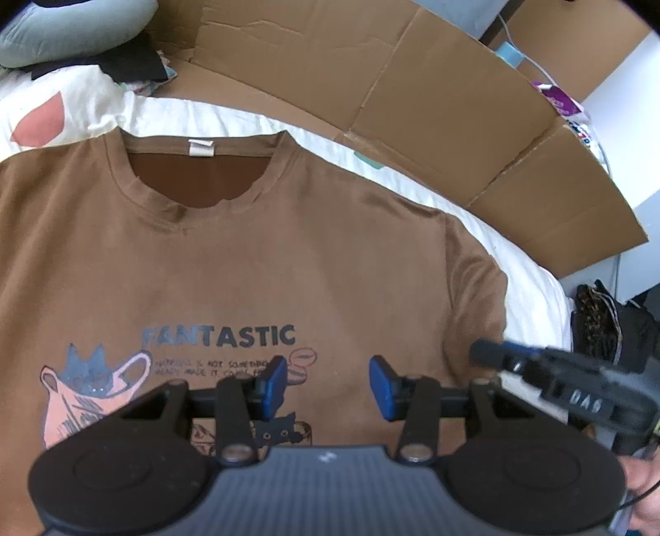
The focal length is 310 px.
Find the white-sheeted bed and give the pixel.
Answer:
[495, 255]

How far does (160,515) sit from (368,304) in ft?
0.74

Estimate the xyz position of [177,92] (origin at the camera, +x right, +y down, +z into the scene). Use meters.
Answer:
(-0.202, -0.268, 0.318)

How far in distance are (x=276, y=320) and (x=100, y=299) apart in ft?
0.43

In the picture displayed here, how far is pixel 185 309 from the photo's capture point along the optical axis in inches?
7.73

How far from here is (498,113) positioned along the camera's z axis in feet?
0.91

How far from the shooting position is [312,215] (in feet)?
0.88

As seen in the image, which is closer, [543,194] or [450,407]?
[450,407]

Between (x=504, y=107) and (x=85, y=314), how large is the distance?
454mm

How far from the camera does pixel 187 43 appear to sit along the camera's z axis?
1.094ft

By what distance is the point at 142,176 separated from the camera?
0.723 feet

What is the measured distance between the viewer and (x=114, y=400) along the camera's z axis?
153 mm

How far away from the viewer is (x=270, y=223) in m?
0.25

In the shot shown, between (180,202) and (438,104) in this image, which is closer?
(180,202)

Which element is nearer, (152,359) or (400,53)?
(152,359)

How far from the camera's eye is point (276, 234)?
0.810ft

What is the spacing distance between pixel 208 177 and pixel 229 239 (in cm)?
6.9

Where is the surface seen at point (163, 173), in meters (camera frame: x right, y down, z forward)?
(-0.145, -0.103, 0.230)
